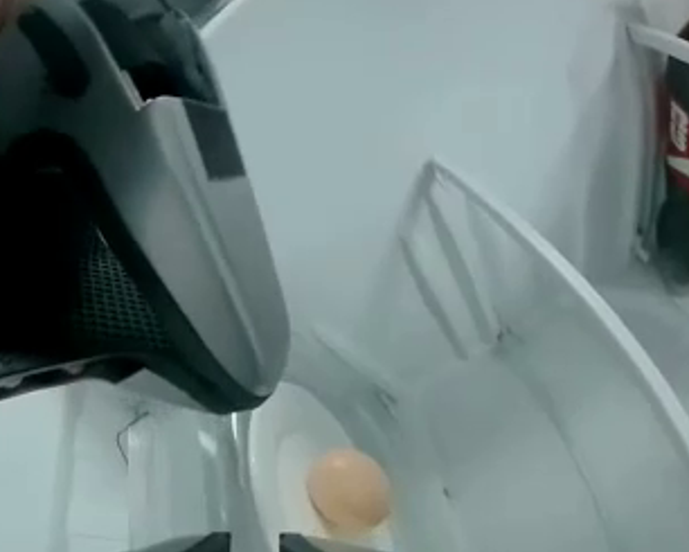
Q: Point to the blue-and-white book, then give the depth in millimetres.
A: not in view
